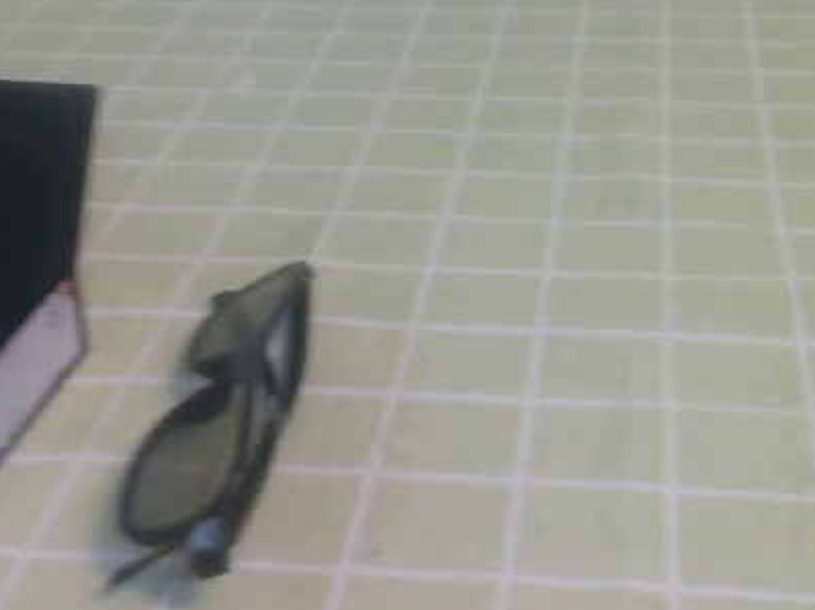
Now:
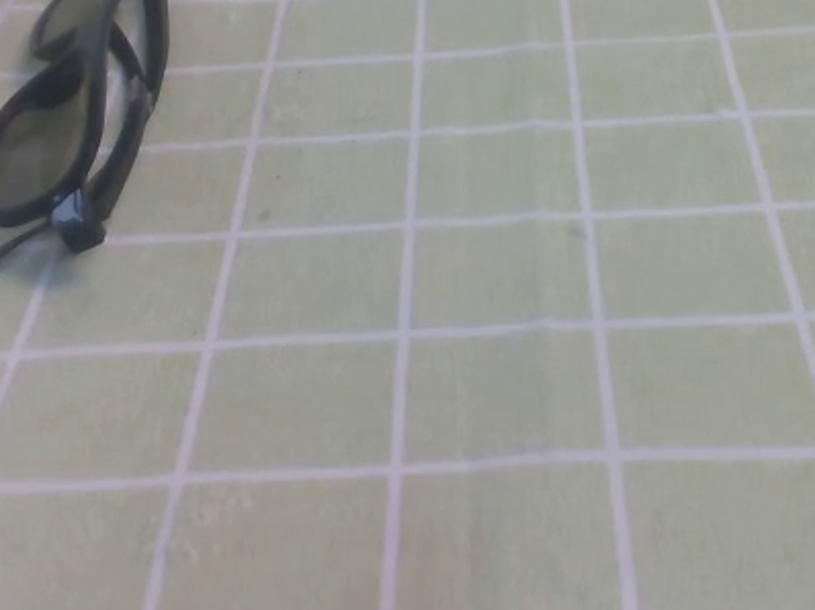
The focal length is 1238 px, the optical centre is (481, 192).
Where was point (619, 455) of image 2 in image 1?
out of view
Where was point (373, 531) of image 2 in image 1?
out of view
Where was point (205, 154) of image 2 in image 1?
[327, 480]
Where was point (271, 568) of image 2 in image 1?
out of view
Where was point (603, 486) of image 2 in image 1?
out of view
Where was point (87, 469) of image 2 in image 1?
out of view
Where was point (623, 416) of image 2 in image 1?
out of view
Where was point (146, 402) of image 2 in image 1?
out of view
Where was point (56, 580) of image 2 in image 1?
out of view
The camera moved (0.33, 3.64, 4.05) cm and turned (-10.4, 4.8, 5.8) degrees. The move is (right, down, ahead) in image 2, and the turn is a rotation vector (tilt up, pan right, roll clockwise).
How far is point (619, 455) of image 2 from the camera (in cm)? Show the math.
Same point in image 1: out of view, so can't triangulate
Depth by eye ≈ 27.3 cm
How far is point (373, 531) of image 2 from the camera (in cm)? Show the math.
Same point in image 1: out of view, so can't triangulate
Depth by eye ≈ 26.4 cm
